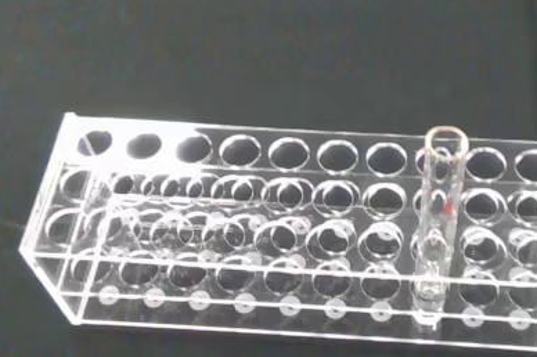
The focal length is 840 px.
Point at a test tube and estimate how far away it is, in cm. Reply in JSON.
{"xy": [446, 144], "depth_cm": 33.1}
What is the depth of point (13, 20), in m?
0.560
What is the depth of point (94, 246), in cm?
41.5
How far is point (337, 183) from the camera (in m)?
0.416
